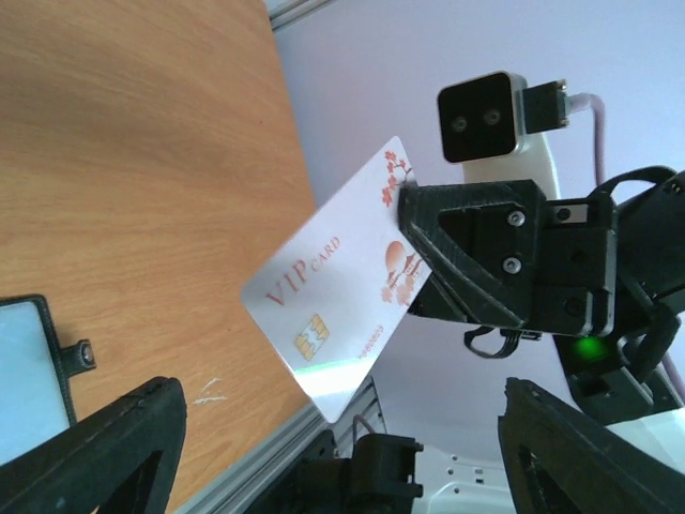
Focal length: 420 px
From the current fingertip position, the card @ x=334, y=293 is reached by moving 0 cm left, 1 cm up and 3 cm forward.
